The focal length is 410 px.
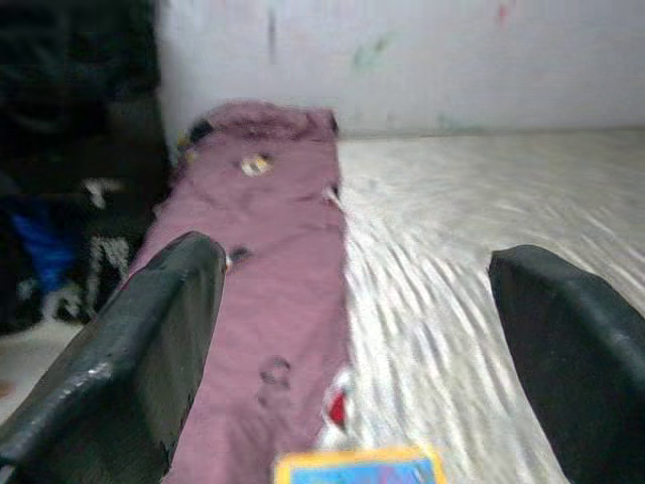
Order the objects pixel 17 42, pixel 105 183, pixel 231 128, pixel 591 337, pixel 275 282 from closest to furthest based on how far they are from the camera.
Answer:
pixel 591 337
pixel 275 282
pixel 17 42
pixel 105 183
pixel 231 128

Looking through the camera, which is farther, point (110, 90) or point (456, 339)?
point (110, 90)

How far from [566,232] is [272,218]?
2.098ft

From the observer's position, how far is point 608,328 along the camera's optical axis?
64mm

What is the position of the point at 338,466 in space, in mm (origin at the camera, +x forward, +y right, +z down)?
(451, 18, 250)

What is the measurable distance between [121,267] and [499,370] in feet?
3.220

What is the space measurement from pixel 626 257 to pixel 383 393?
23.27 inches

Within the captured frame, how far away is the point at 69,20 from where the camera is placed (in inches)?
34.45

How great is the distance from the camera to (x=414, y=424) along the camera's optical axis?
0.509 m

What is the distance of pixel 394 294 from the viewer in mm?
718

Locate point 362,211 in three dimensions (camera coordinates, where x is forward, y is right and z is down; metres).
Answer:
(0.985, 0.097, -0.065)

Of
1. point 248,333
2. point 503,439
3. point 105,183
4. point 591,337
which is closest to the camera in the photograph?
point 591,337

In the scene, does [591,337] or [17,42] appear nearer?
[591,337]

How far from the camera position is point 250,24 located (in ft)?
4.143

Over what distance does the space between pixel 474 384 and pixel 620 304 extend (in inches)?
21.45

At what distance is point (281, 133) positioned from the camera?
1319 mm

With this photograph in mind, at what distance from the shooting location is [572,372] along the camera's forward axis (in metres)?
0.071

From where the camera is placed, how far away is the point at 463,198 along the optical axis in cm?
103.2

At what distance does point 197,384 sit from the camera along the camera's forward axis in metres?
0.085

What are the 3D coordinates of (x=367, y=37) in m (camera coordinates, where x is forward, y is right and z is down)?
(1.301, 0.144, -0.637)

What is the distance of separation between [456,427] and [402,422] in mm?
65

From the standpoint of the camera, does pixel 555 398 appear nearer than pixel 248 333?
Yes

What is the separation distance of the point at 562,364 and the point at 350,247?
2.549 ft
